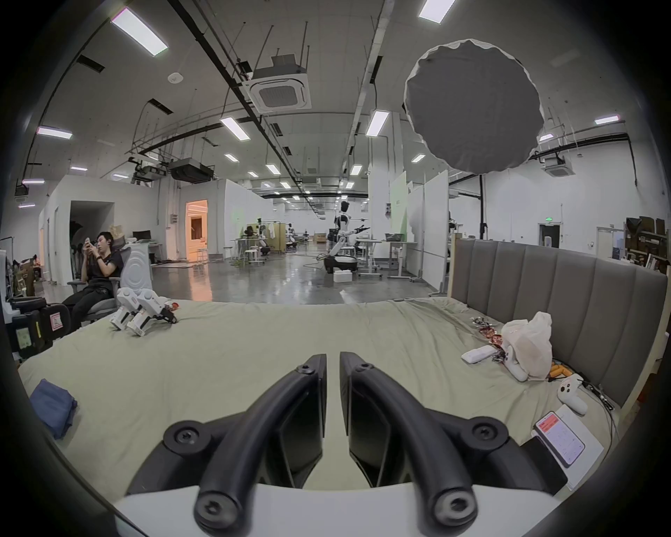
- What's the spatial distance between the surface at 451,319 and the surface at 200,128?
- 6.05 meters
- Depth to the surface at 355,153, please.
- 6.33 meters
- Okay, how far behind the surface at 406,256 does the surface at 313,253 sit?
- 2.45 meters
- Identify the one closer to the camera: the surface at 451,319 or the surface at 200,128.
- the surface at 451,319
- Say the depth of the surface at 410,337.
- 0.66 meters
